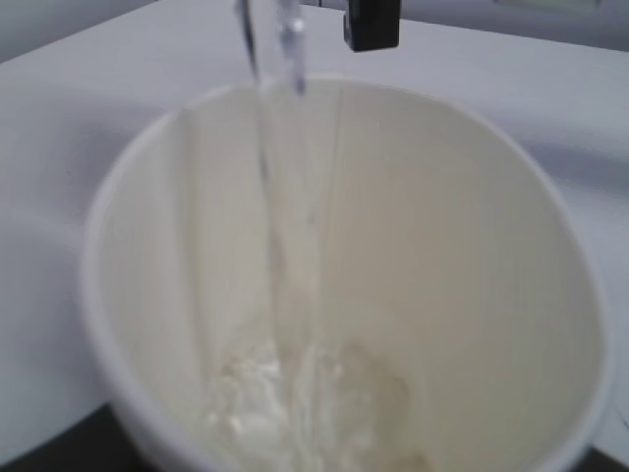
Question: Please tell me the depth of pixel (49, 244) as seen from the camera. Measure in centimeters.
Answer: 18.3 centimeters.

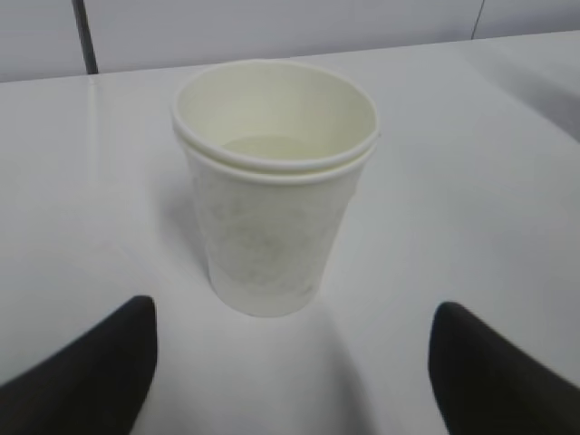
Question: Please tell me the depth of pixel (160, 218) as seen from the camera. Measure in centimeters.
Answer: 27.5 centimeters.

